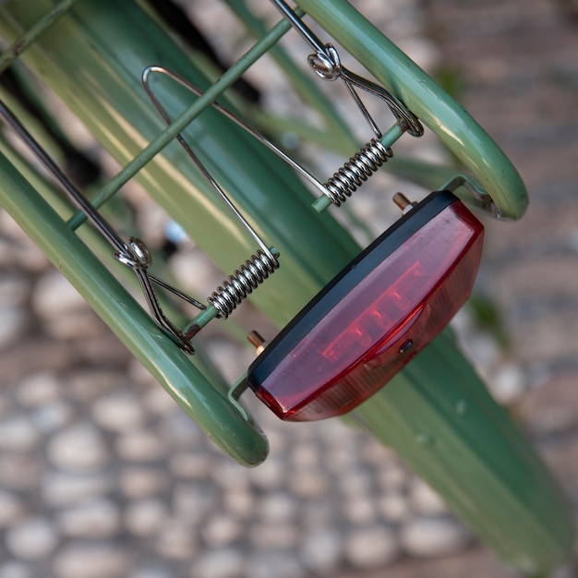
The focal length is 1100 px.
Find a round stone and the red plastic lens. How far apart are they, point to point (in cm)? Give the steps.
Round stone: at (433, 536), depth ≈ 94.2 cm
Red plastic lens: at (376, 320), depth ≈ 40.6 cm
Offset across the image ≈ 22.1 cm
Depth offset = 94.2 - 40.6 = 53.6 cm
Total distance = sqrt(offset across the image^2 + depth offset^2) = sqrt(22.1^2 + 53.6^2) = 58.0 cm
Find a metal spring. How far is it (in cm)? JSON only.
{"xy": [243, 282], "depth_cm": 40.5}
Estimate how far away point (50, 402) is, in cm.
93.2
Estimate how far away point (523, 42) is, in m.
1.06
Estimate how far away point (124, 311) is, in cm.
39.3
